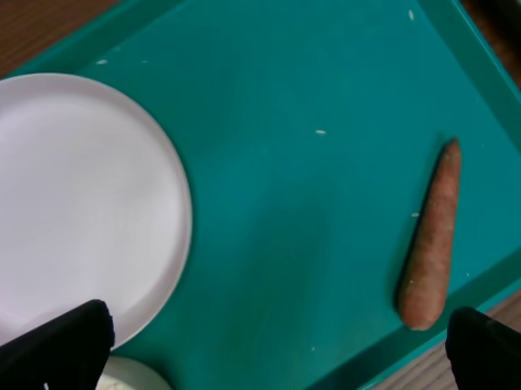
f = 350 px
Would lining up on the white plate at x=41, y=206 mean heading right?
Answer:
no
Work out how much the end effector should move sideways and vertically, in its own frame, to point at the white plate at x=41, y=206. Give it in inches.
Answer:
6.5 inches to the left, then 1.6 inches down
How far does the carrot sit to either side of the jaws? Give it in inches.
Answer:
3.8 inches to the right
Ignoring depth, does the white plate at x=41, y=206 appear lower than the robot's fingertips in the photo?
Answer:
no
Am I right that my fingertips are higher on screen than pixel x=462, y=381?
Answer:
yes
